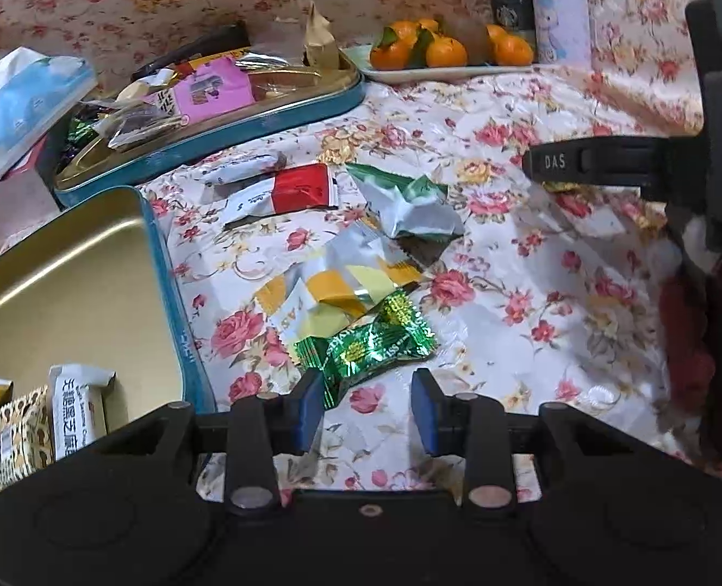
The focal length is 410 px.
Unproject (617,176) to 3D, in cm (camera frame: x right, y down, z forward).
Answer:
(9.7, -4.4, 12.7)

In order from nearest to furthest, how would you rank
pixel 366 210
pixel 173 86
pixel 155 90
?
pixel 366 210
pixel 173 86
pixel 155 90

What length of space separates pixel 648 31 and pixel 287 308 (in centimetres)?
44.0

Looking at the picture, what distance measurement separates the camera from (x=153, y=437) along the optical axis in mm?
82

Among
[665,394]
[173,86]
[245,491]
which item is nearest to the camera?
[245,491]

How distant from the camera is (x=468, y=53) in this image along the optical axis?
13.81 inches

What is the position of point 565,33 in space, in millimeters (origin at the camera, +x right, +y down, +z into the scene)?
(217, -277, 326)

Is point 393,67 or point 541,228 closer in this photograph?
point 541,228

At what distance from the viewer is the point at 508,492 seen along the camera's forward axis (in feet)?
0.199

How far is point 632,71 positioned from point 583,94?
95 millimetres

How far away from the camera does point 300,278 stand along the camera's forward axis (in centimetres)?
19.5

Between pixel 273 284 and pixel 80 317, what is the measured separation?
13.5 cm

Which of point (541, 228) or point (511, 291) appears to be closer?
point (511, 291)

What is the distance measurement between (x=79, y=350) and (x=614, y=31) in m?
0.572

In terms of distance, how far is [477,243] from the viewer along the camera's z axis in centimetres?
21.7

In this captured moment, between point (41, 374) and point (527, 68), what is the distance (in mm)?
493

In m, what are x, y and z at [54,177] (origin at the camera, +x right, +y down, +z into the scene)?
(-0.278, -0.101, 0.278)

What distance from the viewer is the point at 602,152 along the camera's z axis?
0.128 meters

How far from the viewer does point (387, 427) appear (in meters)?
0.162

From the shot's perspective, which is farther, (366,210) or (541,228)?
(366,210)

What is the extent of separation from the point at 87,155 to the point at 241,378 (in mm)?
269

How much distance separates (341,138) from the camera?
0.283 meters

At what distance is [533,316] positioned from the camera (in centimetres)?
18.4
